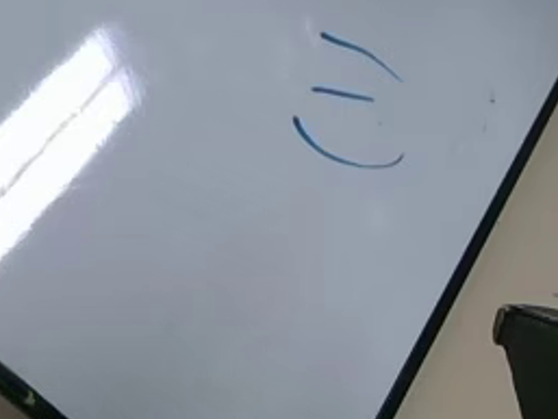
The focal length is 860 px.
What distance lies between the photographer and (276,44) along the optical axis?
25.3 centimetres

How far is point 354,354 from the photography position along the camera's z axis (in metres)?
0.232

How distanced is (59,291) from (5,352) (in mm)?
20

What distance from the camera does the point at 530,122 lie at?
0.971ft

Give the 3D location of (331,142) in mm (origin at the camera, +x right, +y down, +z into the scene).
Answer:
(14, -19, 252)

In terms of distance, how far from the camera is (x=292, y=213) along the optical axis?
0.236m

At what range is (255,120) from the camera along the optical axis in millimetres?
240

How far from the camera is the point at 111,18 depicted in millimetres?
225

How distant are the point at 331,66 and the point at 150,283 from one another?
0.305 ft

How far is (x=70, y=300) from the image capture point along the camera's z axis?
194 millimetres

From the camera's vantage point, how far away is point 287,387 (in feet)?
0.715

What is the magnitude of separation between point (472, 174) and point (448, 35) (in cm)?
4.9

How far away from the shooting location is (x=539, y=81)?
30.5 centimetres

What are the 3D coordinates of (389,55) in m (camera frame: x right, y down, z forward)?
(0.033, -0.047, 0.274)

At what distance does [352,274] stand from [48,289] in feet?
0.286

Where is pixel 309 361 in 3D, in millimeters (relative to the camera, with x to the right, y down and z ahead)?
(7, 40, 224)
